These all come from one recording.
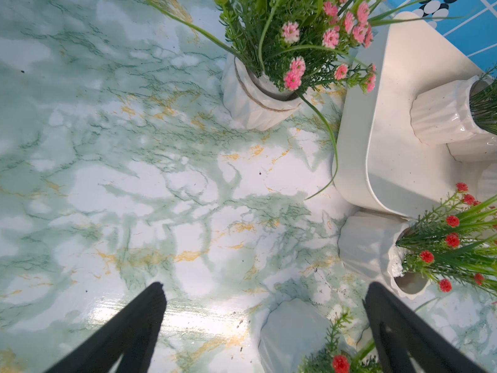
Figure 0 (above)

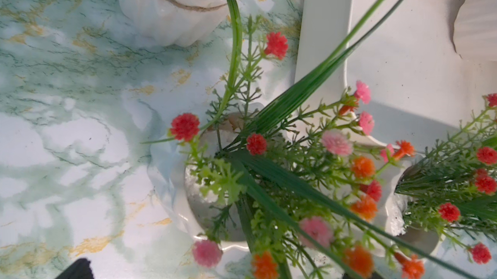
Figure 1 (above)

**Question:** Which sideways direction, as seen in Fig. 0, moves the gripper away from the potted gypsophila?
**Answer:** left

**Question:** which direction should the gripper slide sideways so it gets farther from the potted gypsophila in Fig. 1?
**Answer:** left

